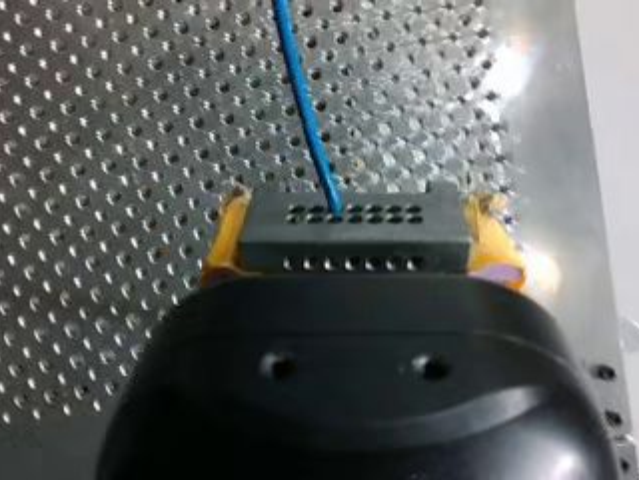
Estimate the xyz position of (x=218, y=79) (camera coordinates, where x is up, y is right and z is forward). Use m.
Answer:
(0.104, -0.065, 0.389)

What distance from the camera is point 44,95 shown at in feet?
1.288

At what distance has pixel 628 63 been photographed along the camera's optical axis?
39.2 centimetres

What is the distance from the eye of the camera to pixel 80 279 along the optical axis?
0.394 metres

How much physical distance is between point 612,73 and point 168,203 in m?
0.303

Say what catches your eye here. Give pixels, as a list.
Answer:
- black rectangular connector (384, 251)
- thin blue cable (306, 111)

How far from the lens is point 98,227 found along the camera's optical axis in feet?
1.285

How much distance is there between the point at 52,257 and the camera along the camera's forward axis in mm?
393

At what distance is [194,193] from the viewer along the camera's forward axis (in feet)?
1.280

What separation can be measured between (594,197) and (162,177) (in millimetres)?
281

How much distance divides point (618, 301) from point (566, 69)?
158 mm

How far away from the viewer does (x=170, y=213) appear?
0.391m

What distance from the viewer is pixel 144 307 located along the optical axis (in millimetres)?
392

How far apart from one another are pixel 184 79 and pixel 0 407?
9.58 inches

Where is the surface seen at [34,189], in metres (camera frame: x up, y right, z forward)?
(0.033, -0.184, 0.394)
